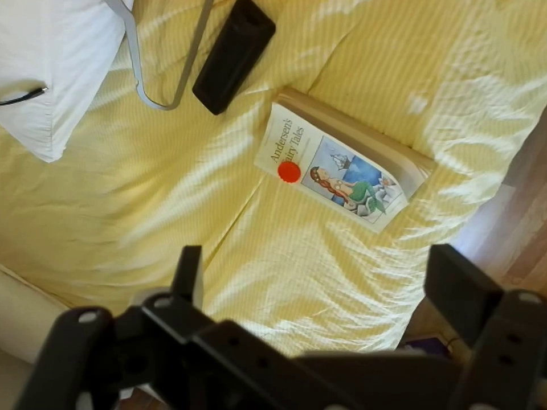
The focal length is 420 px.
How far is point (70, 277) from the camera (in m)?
1.302
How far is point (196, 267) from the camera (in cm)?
13.8
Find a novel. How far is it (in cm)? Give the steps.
Location: (356, 169)
Edges: (268, 124), (409, 199)
Size in the image = √((409 − 268)² + (199 − 124)²) = 160 px
Real size ≈ 19.4 cm
Depth = focal length × real size / size in the image = 420 × 19.4 / 160 = 50.9 cm
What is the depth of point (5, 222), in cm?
131.6
